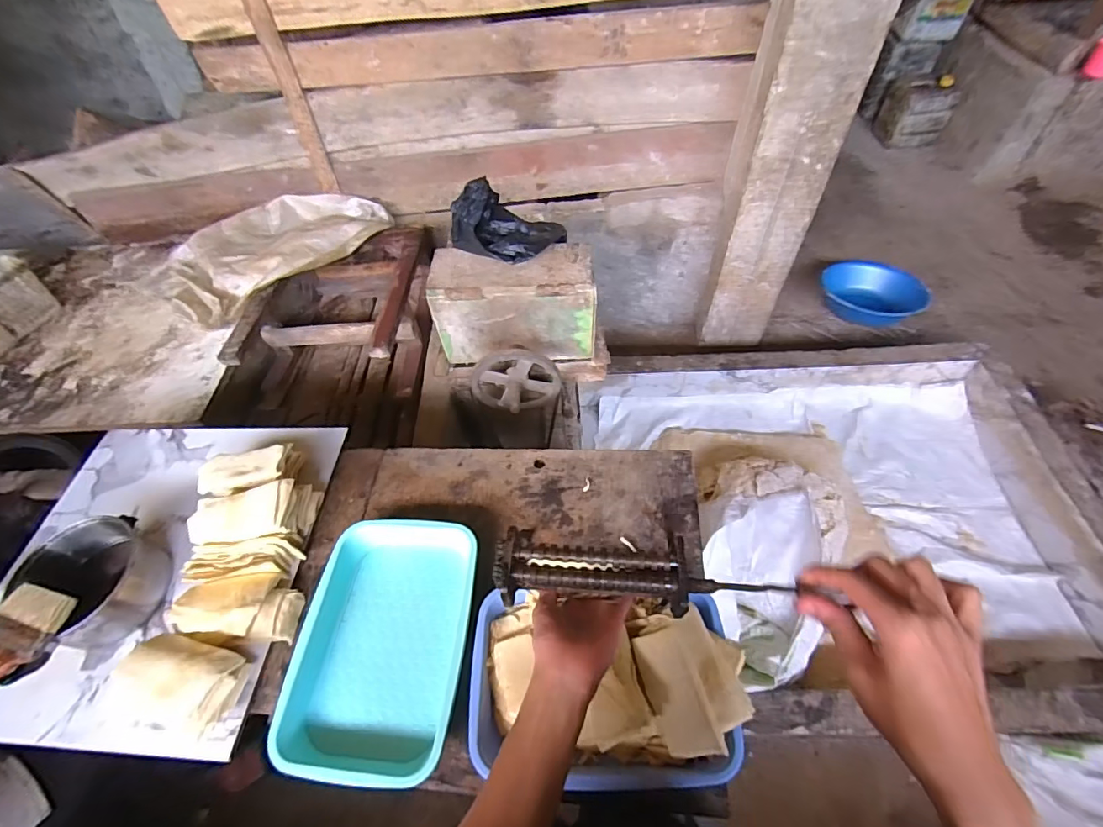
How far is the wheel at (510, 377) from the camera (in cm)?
107.4
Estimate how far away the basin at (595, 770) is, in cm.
57.9
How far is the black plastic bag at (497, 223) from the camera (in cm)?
102.9
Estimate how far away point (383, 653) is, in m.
0.62
